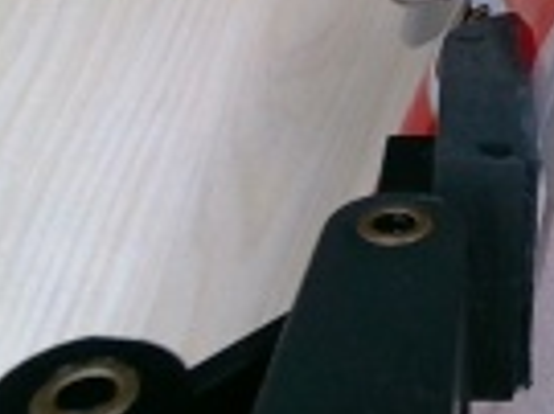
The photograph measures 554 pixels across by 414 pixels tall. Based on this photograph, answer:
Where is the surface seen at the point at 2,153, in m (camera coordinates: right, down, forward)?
(-0.109, -0.024, 0.403)

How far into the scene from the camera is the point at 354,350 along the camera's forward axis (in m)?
0.064

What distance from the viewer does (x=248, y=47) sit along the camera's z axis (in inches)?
16.10

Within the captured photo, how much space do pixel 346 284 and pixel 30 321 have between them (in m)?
0.325

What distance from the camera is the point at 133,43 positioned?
414 millimetres

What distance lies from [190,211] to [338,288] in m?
0.319

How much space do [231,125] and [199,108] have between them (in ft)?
0.053

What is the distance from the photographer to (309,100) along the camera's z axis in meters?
0.398

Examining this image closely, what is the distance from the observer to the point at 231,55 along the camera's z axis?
1.338 ft

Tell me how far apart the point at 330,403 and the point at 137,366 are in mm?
16

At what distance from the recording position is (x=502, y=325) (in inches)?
3.43

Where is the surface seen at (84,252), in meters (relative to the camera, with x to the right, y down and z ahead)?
(-0.073, 0.016, 0.387)

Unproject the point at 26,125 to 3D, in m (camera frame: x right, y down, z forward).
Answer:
(-0.101, -0.036, 0.407)

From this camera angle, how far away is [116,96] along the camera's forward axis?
0.407 m

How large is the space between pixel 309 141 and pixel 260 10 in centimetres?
6.9

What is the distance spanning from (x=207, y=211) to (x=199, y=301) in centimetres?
3.7

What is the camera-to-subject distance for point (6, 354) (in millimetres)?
378

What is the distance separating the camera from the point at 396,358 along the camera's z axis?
0.208ft

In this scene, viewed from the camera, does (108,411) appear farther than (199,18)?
No
